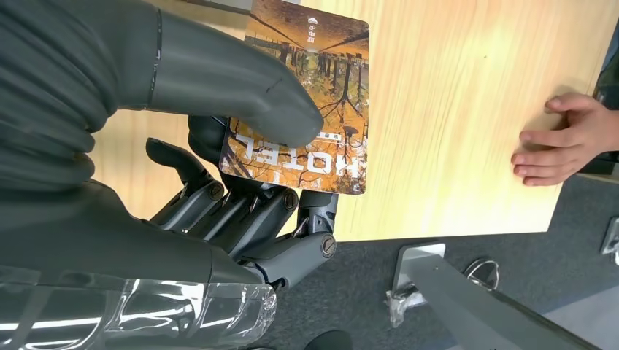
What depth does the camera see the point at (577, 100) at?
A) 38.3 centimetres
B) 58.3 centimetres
A
